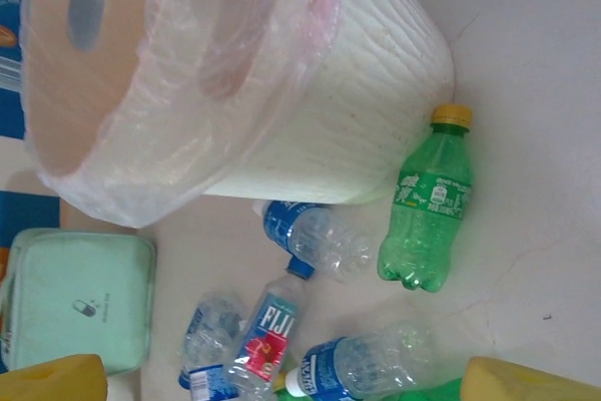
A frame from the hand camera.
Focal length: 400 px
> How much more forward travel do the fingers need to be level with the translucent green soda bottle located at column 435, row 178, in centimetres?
24 centimetres
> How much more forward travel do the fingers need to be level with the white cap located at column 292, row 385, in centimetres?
24 centimetres
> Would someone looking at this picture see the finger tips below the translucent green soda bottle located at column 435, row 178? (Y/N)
Y
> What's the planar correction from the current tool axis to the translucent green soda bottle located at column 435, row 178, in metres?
0.12 metres right, 0.03 metres down
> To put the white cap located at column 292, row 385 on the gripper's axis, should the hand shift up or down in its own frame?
down
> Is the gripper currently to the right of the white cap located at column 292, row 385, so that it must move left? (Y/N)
N
